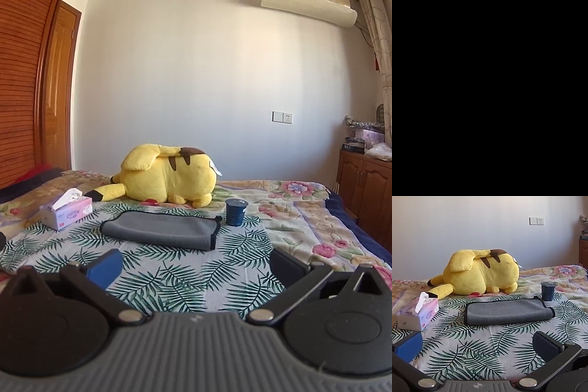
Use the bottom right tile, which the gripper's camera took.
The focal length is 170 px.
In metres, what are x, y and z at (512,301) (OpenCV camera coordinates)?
(0.085, 0.028, 0.655)

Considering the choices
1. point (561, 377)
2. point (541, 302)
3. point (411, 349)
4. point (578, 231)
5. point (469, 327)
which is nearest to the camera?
point (561, 377)

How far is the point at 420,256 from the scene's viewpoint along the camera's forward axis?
170.8 centimetres

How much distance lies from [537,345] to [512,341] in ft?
1.011

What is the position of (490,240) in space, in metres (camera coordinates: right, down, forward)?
(0.010, -0.561, 1.736)

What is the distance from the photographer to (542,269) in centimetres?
113.1

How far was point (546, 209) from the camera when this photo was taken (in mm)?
1672

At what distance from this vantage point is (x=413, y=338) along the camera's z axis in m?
0.115

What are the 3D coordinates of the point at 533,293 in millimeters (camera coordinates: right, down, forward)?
(196, -3, 761)

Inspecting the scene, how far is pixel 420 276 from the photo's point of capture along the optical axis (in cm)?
177.8

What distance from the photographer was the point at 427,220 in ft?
5.208

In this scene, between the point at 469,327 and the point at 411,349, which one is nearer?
the point at 411,349

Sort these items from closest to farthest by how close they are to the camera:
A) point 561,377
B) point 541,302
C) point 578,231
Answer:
1. point 561,377
2. point 541,302
3. point 578,231

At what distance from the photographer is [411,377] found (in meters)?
0.061

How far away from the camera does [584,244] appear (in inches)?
67.62

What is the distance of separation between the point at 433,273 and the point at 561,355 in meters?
1.841

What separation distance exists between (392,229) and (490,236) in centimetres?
108.0

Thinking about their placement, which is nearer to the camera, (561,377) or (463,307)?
(561,377)

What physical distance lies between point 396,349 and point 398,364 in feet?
0.087

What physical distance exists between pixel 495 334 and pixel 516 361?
0.125 metres

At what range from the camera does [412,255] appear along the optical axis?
168.9 centimetres

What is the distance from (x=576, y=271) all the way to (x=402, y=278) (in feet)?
5.700
